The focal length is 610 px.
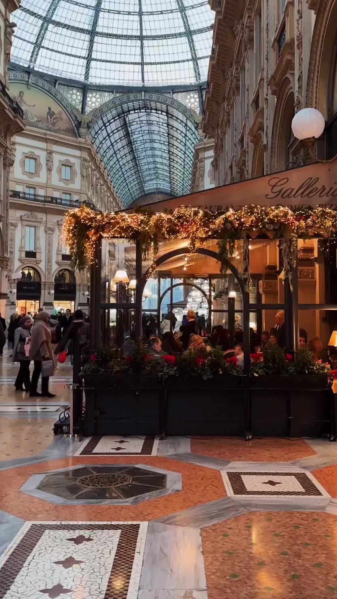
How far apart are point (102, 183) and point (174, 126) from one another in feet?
34.1

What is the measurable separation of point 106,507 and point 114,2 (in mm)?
60538

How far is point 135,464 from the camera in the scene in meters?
6.86

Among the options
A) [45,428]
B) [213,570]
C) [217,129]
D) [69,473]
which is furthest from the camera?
[217,129]

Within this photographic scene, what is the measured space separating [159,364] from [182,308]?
546 inches

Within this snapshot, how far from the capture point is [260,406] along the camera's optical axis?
826cm

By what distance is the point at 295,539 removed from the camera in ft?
15.0

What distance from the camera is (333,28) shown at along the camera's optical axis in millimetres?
9790

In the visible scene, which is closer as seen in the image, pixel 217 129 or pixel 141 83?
pixel 217 129

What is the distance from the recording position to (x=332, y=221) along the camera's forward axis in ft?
25.8

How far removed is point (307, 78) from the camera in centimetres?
1074

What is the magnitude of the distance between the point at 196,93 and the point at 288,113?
48.2 m

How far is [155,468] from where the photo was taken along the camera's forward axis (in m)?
6.65

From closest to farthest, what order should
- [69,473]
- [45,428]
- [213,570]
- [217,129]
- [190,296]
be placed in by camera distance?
[213,570], [69,473], [45,428], [190,296], [217,129]

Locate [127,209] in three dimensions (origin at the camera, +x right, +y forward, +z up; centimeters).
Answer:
(-63, 918, 137)

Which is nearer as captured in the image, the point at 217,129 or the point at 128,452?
the point at 128,452

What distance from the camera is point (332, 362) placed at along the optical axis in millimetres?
8790

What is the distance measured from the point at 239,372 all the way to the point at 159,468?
214 centimetres

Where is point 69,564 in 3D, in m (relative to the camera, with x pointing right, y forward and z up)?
(-0.66, 4.17, -1.77)

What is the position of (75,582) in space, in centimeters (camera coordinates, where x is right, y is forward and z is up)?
(-58, 390, -176)

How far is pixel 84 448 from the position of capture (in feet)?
25.2

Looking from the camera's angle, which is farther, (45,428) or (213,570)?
(45,428)

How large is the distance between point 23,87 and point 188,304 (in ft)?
137
